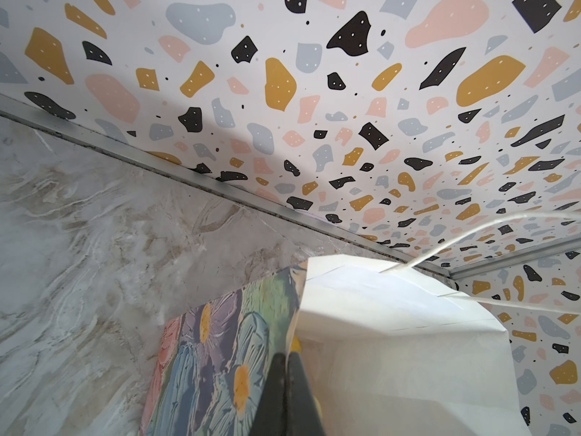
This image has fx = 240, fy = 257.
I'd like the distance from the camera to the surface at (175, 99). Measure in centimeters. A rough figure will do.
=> 31 cm
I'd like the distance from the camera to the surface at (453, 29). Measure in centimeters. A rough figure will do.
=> 26 cm
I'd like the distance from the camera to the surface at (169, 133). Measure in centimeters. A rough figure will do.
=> 35 cm
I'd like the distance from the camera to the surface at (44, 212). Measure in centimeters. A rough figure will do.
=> 27 cm
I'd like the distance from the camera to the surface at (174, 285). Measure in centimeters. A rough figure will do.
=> 31 cm
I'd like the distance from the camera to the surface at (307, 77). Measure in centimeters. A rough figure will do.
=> 29 cm
